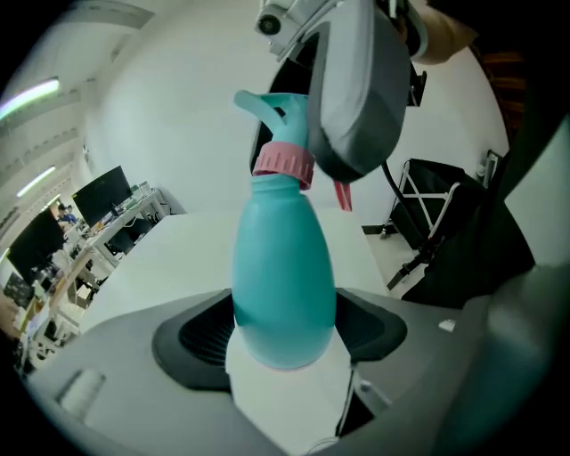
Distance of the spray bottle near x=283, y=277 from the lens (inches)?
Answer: ~2.9 inches.
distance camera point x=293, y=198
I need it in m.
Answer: ~0.079 meters.
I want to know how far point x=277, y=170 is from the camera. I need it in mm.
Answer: ~76 millimeters.
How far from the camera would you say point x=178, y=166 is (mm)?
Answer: ~1063 millimeters.
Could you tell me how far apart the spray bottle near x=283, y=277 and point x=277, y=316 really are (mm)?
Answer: ~27 millimeters.
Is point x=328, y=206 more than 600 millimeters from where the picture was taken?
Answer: Yes.
